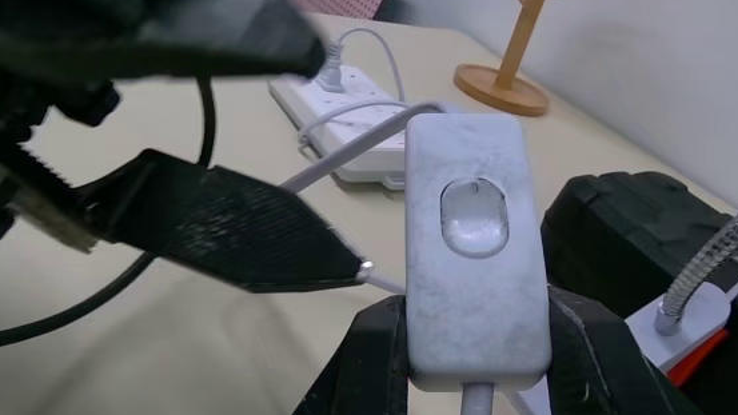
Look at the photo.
In this picture, how far from the camera is the switch? Round it.
4 inches, roughly.
